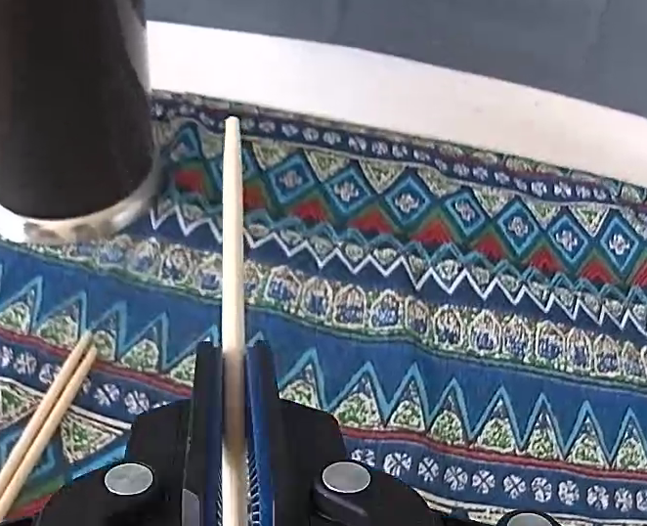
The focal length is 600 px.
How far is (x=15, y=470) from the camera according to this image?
0.717 ft

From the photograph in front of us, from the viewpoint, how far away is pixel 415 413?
0.868 feet

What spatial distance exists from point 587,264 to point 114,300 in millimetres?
275

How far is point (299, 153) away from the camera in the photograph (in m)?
0.38

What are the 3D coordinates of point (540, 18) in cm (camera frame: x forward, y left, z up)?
(40.8, -17.1, 17.8)

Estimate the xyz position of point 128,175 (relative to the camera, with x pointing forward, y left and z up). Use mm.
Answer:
(314, 106, 47)

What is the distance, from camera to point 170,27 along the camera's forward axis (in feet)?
1.54

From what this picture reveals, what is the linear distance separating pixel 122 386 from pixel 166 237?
0.09 meters

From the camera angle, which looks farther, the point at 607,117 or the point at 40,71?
the point at 607,117

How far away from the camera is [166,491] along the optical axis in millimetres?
81

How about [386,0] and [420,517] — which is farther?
[386,0]

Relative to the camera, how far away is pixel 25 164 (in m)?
0.28

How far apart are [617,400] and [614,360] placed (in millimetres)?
24

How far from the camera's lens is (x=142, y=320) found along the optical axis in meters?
0.28

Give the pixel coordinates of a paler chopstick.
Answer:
(236, 246)

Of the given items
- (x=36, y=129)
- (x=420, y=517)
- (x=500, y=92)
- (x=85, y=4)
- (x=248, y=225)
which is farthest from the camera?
(x=500, y=92)

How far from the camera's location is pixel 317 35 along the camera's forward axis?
45.6 centimetres

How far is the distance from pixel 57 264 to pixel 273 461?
0.25m
